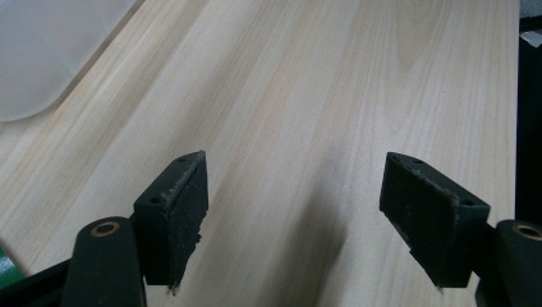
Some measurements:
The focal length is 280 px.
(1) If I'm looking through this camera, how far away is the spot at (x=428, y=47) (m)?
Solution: It's 0.165 meters away.
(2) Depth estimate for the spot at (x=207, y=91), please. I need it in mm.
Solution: Close to 136 millimeters.
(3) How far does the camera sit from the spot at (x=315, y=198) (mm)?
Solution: Estimated at 125 millimeters.
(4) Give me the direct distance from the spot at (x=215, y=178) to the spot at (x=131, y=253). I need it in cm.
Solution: Somewhere around 6.7 centimeters.
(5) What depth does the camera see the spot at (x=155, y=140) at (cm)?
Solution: About 12.4 centimeters.
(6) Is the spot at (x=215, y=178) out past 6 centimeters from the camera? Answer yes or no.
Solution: yes
